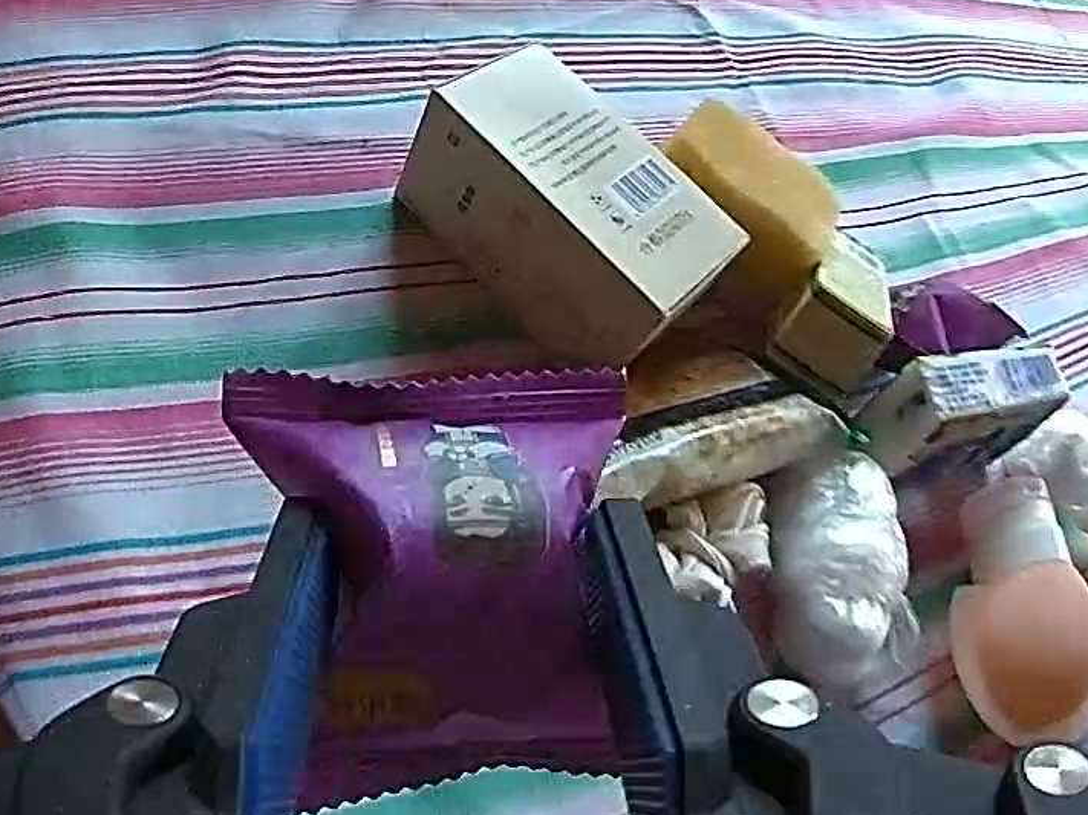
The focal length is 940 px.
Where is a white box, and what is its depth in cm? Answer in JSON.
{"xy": [576, 224], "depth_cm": 26.7}
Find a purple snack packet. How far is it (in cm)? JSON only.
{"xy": [449, 493], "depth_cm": 10.3}
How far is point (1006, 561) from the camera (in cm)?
26.4
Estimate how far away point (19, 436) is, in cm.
23.6
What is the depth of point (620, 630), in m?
0.085
